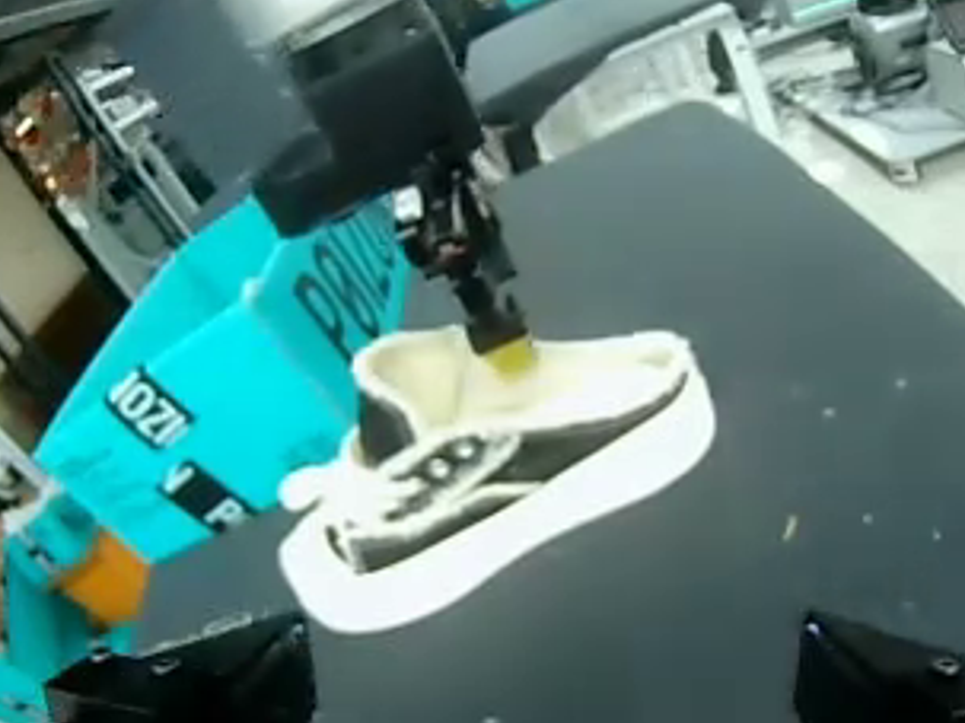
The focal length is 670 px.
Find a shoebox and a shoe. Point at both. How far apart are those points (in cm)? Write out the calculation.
Shoebox: pixel (218, 390), depth ≈ 44.0 cm
Shoe: pixel (472, 460), depth ≈ 31.3 cm
Offset in the image plane ≈ 20.5 cm
Depth offset = 44.0 − 31.3 = 12.7 cm
Straight-line distance = √(offset in the image plane² + depth offset²) = √(20.5² + 12.7²) = 24.1 cm
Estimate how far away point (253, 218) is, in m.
0.752
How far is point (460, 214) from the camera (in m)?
0.286
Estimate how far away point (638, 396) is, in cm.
33.7
